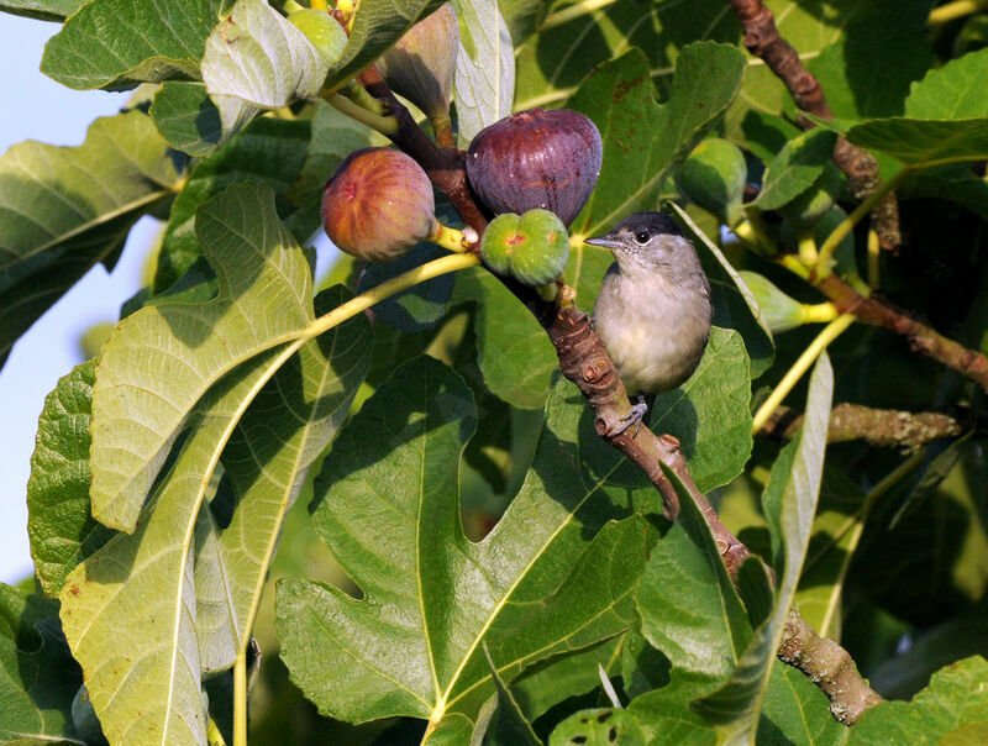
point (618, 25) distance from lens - 88 centimeters
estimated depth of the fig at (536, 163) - 55 centimeters
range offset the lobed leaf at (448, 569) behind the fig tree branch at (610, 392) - 10 centimeters
